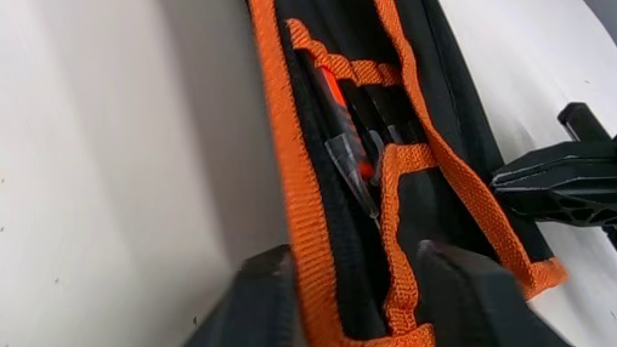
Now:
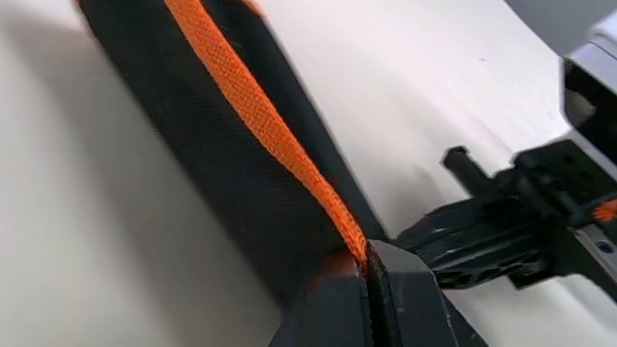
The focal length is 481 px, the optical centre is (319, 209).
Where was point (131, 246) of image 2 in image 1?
[246, 149]
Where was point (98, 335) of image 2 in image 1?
[204, 226]
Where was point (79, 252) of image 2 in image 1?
[195, 140]
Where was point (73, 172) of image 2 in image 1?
[199, 62]
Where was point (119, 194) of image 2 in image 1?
[240, 96]
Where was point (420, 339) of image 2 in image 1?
on the gripper
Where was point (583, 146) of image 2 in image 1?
out of view
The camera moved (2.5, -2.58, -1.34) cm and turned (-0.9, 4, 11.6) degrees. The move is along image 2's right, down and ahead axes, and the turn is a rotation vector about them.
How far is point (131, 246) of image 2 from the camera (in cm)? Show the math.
In image 1: (246, 149)
Lens distortion: small
Corrected for the turn = (246, 149) rotated by (0.9, -4, -11.6) degrees = (200, 160)
Disparity in y = 160 − 246 = -86 px
Pixels from centre = 160 − 209 = -49 px
Depth = (focal length × move down − pixels from centre × move ahead) ÷ disparity = (481 × (-2.58) − (-49) × (-1.34)) ÷ (-86) = (-1240.98 − 65.66) ÷ (-86) = -1306.64 ÷ (-86) = 15.2 cm
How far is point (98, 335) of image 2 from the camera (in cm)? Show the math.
In image 1: (204, 226)
Lens distortion: small
Corrected for the turn = (204, 226) rotated by (0.9, -4, -11.6) degrees = (173, 245)
Disparity in y = 245 − 335 = -90 px
Pixels from centre = 245 − 209 = 36 px
Depth = (focal length × move down − pixels from centre × move ahead) ÷ disparity = (481 × (-2.58) − 36 × (-1.34)) ÷ (-90) = (-1240.98 − (-48.24)) ÷ (-90) = -1192.74 ÷ (-90) = 13.3 cm
